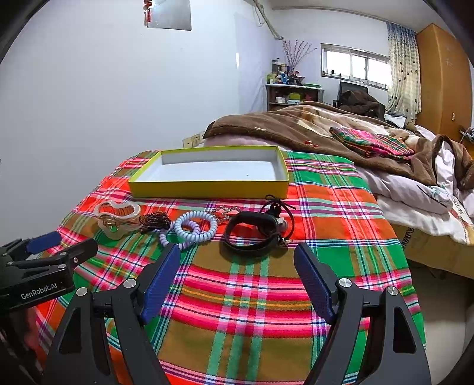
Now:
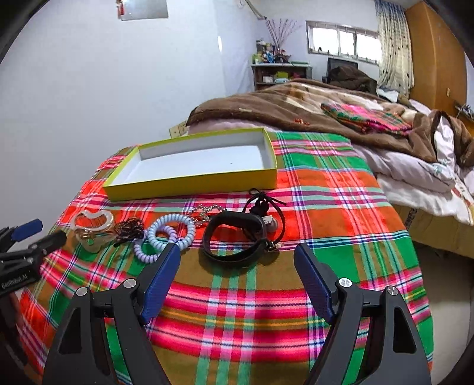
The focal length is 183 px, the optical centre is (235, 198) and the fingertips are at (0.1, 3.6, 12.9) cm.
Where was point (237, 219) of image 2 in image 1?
[254, 218]
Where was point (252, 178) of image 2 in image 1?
[266, 188]
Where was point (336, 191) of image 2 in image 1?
[337, 204]
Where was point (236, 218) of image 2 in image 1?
[253, 218]
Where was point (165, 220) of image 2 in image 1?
[190, 215]
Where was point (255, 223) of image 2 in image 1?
[270, 222]
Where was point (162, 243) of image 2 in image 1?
[187, 234]
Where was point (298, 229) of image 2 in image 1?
[304, 231]
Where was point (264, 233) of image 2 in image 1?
[277, 230]
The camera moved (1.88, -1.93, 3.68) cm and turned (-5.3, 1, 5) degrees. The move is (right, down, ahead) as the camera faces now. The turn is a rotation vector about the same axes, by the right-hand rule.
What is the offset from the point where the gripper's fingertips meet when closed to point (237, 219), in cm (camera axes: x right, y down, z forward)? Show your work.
Same point in image 1: (254, 218)
Lens distortion: small
Corrected for the turn = (254, 218) rotated by (5.3, -1, -5) degrees = (252, 199)
Disparity in y = 199 - 219 = -20 px
Pixels from centre = 199 - 198 = 1 px
Depth = (focal length × move down - pixels from centre × move ahead) / disparity = (183 × (-1.93) - 1 × 3.68) / (-20) = (-353.19 - 3.68) / (-20) = -356.87 / (-20) = 17.8 cm
Right of the camera = (x - centre x) × depth / focal length = (237 - 235) × 17.8 / 183 = 0.2 cm
Down from the camera = (y - centre y) × depth / focal length = (219 - 198) × 17.8 / 183 = 2.0 cm
From the fingertips = (right, down, depth) - fingertips = (0.2, 2.0, 17.8) - (0.1, 3.6, 12.9) = (0.1, -1.6, 4.9) cm
Is that point where the fingertips would close? no
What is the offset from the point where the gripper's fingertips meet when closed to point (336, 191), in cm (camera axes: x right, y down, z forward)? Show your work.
Same point in image 1: (337, 204)
Lens distortion: noticeable, but triangulation still works here
Corrected for the turn = (337, 204) rotated by (5.3, -1, -5) degrees = (333, 178)
Disparity in y = 178 - 191 = -13 px
Pixels from centre = 178 - 198 = -20 px
Depth = (focal length × move down - pixels from centre × move ahead) / disparity = (183 × (-1.93) - (-20) × 3.68) / (-13) = (-353.19 - (-73.6)) / (-13) = -279.59 / (-13) = 21.5 cm
Right of the camera ≈ 13.3 cm
Down from the camera ≈ -1.0 cm
From the fingertips = (right, down, depth) - fingertips = (13.3, -1.0, 21.5) - (0.1, 3.6, 12.9) = (13.2, -4.6, 8.6) cm
Is that point where the fingertips would close? no
